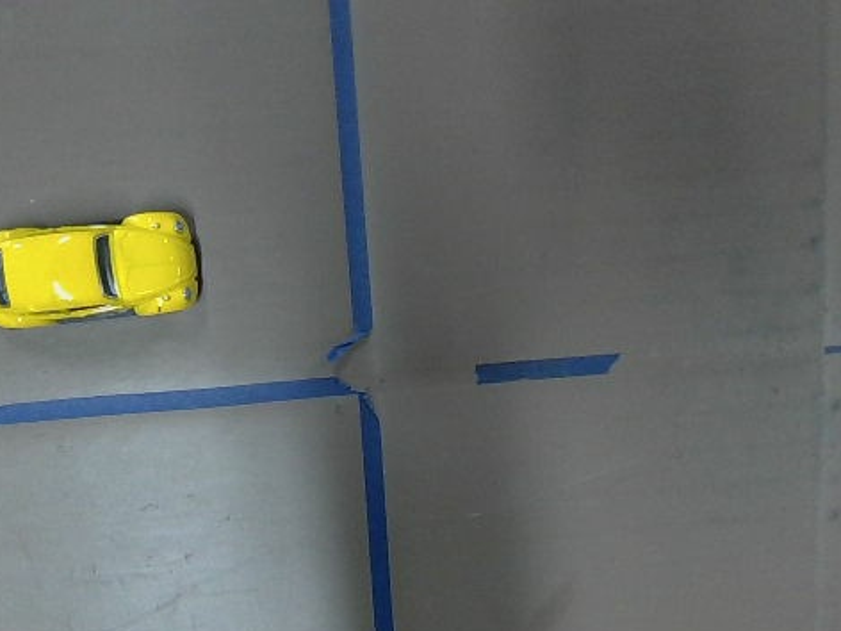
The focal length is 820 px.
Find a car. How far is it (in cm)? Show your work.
Pixel: (38, 277)
Edge pixels: (79, 226), (89, 318)
Size in pixels = sqrt((89 - 79)^2 + (318 - 226)^2) = 93 px
Physical size: about 4.3 cm
Depth = focal length * physical size / size in pixels = 820 * 4.3 / 93 = 37.9 cm
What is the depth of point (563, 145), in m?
0.409
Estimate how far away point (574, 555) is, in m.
0.444
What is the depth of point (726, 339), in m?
0.427
